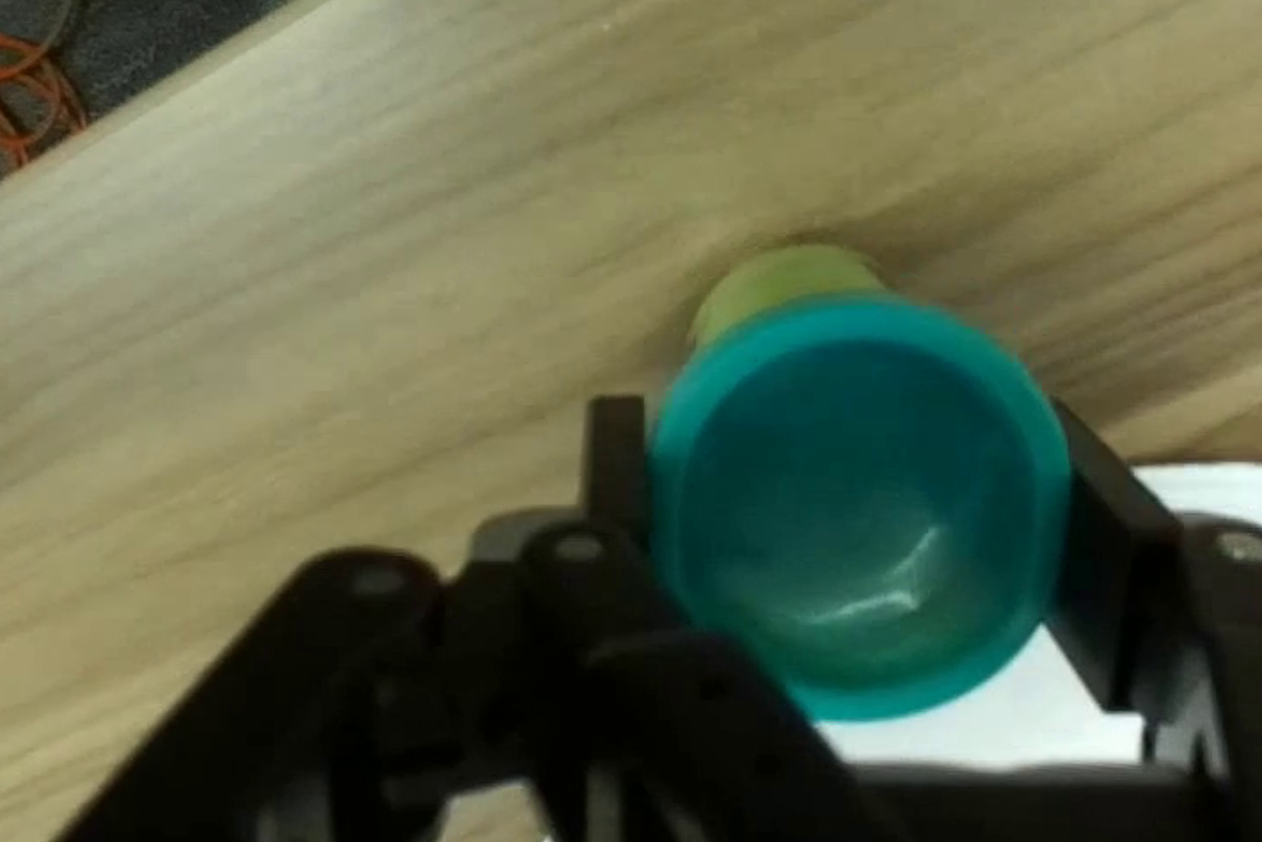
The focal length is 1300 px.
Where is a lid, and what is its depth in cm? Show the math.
Pixel: (863, 524)
Opposite edges: (690, 352), (1031, 636)
Span in the image = sqrt((1031 - 690)**2 + (636 - 352)**2) = 444 px
True span ~ 5.1 cm
Distance from the camera = focal length * true span / span in the image = 1300 * 5.1 / 444 = 14.9 cm
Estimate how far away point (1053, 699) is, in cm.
22.9
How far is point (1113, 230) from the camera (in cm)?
20.2
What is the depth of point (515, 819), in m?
0.245
